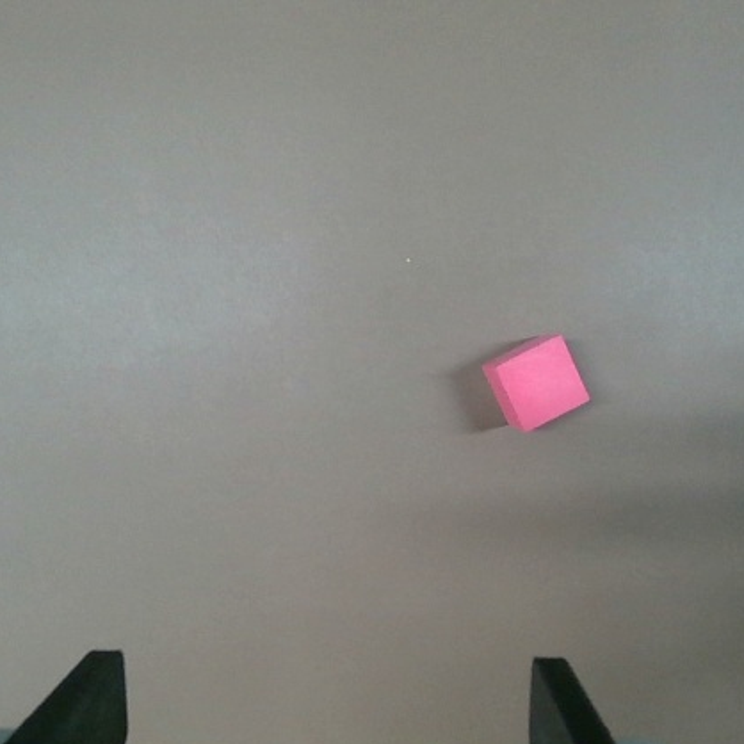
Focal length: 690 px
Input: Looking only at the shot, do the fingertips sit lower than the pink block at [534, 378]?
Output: yes
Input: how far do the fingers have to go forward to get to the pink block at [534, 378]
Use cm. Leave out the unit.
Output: 40
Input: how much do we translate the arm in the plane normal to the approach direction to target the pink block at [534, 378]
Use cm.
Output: right: 14, then up: 7
